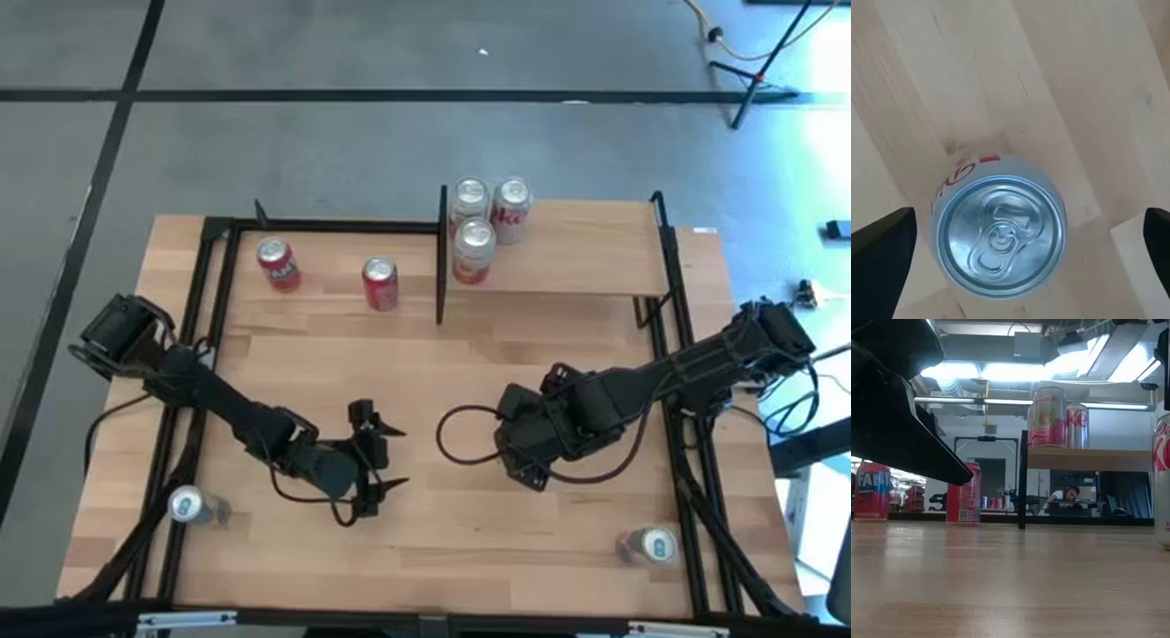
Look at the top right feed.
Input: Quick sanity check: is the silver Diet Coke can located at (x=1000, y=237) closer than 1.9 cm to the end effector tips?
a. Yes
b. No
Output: b
